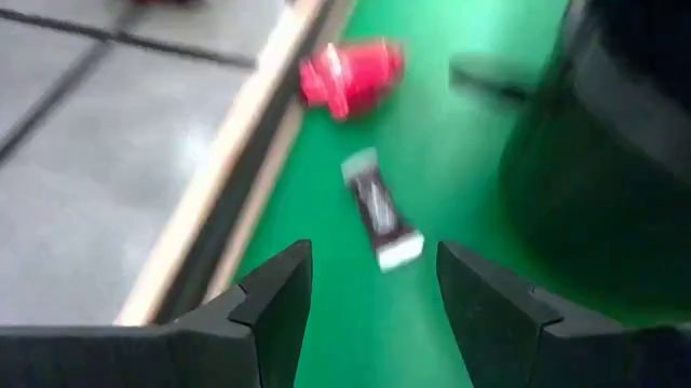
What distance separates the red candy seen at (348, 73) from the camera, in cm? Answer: roughly 28.6 centimetres
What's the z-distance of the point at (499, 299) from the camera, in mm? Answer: roughly 70 millimetres
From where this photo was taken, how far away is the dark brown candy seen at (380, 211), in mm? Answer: roughly 246 millimetres
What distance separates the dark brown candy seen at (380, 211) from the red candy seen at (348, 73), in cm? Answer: roughly 12.1 centimetres
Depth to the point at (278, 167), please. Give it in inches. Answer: roughly 10.8 inches
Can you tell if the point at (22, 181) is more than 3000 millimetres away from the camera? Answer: nope
